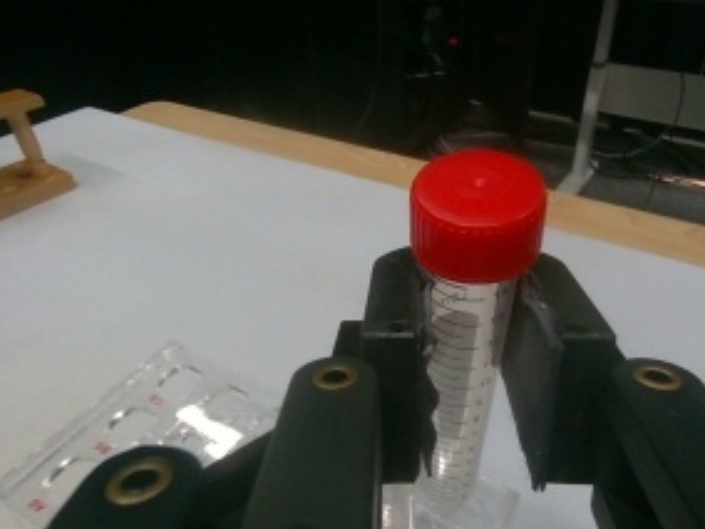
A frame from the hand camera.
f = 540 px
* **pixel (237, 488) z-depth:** 3 in
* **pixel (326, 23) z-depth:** 62 in
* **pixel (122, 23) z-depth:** 57 in
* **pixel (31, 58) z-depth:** 52 in
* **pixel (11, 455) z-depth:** 11 in
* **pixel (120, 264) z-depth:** 16 in
